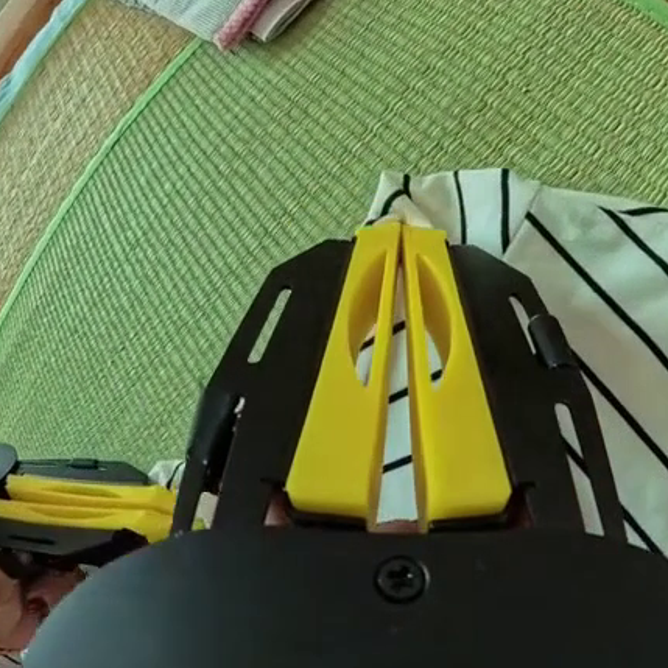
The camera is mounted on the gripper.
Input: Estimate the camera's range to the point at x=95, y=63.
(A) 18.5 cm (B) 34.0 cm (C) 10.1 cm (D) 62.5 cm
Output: B
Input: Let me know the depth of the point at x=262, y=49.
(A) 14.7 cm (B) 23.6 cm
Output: B
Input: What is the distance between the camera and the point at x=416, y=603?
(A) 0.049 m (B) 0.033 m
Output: A
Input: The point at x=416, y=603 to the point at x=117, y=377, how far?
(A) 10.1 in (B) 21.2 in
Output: A
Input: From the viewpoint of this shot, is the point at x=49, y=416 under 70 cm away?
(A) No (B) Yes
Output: B
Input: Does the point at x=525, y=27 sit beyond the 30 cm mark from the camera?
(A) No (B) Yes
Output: A
